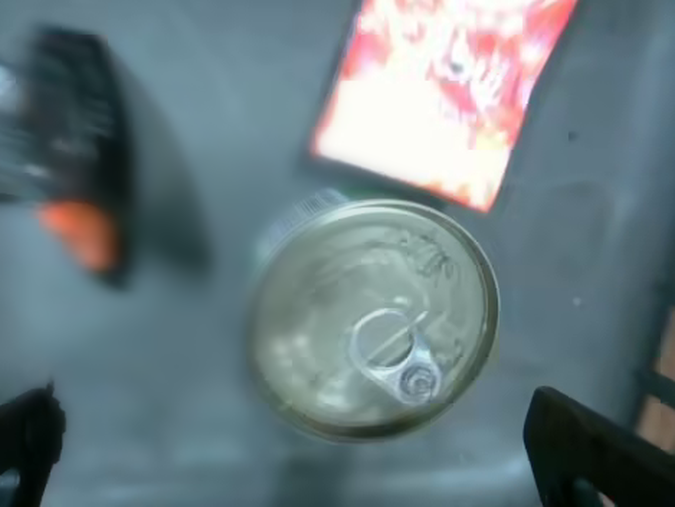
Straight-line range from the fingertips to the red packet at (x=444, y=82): 0.090 m.
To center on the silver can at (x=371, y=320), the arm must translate right.
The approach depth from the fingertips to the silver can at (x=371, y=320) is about 0.043 m.
